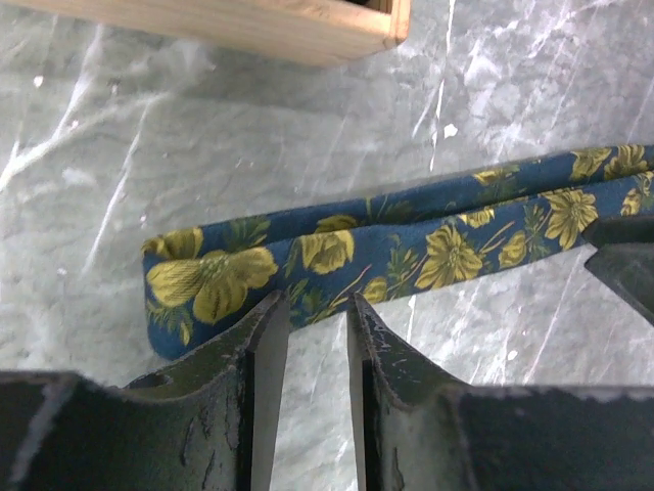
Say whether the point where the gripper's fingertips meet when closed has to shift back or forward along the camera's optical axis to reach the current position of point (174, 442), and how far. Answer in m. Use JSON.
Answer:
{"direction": "back", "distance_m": 0.098}

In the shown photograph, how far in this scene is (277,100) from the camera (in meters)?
0.17

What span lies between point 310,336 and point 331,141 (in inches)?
3.25

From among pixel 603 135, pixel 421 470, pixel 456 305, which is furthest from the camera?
pixel 603 135

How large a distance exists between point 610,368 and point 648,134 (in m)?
0.17

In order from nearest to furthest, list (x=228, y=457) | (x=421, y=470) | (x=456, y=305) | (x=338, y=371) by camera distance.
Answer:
(x=421, y=470) → (x=228, y=457) → (x=338, y=371) → (x=456, y=305)

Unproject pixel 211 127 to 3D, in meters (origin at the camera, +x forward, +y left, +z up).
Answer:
(0.156, 0.041, 0.042)

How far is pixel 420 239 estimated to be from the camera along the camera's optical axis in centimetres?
18.9

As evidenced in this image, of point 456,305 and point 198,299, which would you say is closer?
point 198,299

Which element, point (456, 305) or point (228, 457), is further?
point (456, 305)

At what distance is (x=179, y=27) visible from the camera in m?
0.13

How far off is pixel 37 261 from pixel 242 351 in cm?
8.8

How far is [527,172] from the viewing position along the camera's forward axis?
0.760ft

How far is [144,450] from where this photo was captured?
47mm

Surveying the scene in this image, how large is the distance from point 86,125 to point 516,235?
19.6 cm

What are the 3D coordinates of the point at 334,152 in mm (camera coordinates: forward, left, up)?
(182, -3, 38)

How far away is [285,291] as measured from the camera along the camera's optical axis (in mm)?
159

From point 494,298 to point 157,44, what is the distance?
0.670ft

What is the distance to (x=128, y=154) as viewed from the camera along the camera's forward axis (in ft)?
0.48

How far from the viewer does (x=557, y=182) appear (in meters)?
0.25

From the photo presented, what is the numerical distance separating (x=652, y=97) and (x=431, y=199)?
8.23 inches

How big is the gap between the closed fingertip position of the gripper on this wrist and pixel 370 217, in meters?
0.05

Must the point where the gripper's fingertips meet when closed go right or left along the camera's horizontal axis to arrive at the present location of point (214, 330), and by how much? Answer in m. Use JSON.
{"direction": "left", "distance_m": 0.033}

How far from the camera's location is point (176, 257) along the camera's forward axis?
5.97 inches

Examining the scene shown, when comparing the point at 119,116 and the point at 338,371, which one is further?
the point at 338,371

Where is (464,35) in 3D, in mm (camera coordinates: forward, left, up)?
(205, -64, 98)

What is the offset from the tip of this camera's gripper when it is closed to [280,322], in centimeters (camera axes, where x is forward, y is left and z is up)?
(-1.8, 1.0, -0.5)
